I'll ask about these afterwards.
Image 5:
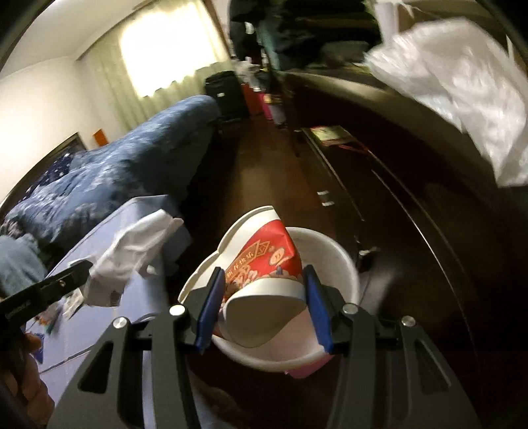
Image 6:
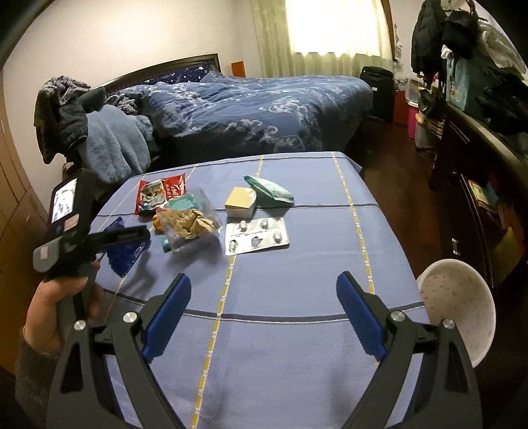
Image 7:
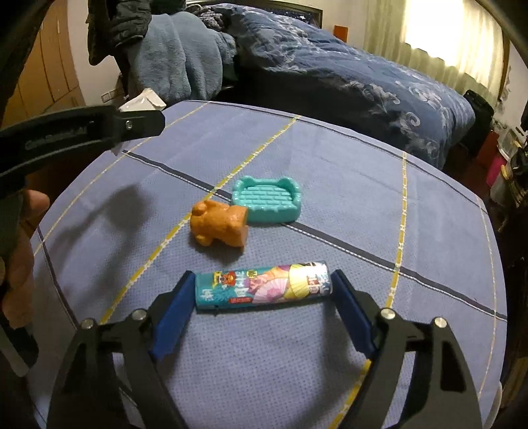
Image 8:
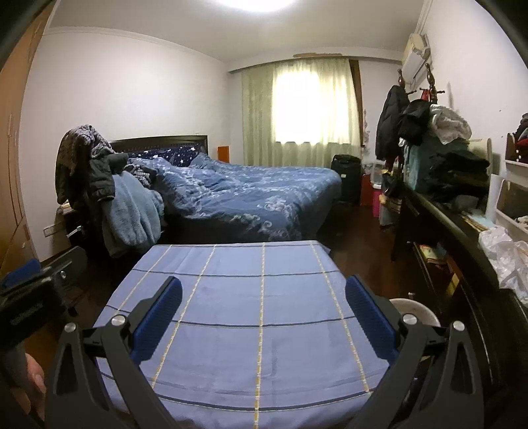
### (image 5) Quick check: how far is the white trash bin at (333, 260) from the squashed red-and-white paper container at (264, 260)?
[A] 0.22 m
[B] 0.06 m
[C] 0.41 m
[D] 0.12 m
A

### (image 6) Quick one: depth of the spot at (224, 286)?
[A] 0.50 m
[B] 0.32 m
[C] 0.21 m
C

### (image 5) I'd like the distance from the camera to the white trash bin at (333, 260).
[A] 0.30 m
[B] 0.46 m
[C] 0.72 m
A

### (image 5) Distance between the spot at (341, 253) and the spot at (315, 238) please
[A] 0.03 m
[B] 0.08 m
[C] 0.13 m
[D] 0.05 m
D

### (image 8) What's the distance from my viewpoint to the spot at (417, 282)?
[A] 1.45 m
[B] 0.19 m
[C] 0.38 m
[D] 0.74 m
D

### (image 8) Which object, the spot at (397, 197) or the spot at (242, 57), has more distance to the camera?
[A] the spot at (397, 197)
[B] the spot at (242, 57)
B

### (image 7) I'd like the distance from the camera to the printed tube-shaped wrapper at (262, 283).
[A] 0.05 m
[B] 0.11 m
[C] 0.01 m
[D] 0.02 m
B

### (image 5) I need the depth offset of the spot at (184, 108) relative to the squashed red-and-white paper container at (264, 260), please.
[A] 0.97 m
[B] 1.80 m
A

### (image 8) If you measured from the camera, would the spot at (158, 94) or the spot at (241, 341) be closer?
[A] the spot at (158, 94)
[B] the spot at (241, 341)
B

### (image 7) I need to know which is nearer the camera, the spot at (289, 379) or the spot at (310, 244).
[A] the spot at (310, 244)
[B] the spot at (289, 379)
B

